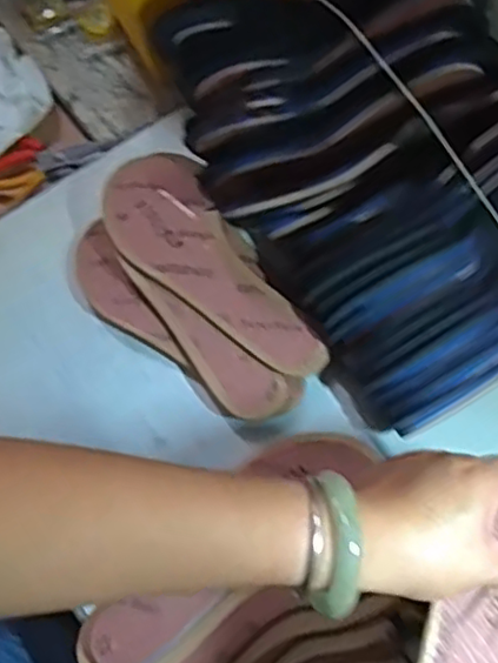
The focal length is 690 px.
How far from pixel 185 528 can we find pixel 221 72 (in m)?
0.392

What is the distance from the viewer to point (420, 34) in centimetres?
50.8

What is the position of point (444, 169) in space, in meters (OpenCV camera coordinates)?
(0.147, -0.121, 0.511)

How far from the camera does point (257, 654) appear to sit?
1.609ft

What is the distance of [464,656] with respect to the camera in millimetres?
331

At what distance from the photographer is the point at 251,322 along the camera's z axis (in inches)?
22.38

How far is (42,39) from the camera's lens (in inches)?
28.85

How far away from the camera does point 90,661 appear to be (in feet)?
1.659

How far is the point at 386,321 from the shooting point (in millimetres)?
494

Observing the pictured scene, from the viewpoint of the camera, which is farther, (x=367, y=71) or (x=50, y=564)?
(x=367, y=71)

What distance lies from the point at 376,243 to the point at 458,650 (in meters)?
0.283

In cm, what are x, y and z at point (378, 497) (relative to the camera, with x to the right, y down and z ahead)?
(6.5, 8.3, 34.0)

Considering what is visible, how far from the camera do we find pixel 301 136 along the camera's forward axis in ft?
1.790

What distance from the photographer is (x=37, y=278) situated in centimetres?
61.9

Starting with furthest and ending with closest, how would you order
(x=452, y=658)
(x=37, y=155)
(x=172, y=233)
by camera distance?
(x=37, y=155), (x=172, y=233), (x=452, y=658)

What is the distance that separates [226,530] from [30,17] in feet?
2.071

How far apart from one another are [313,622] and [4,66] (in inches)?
23.83

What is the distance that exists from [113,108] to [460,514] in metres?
0.540

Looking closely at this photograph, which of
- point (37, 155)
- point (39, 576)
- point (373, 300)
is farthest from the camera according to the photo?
point (37, 155)

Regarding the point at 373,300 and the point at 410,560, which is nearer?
the point at 410,560

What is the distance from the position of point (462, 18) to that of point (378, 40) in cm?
6.2

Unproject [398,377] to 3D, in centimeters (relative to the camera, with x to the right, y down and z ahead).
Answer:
(10.9, 3.4, 49.6)
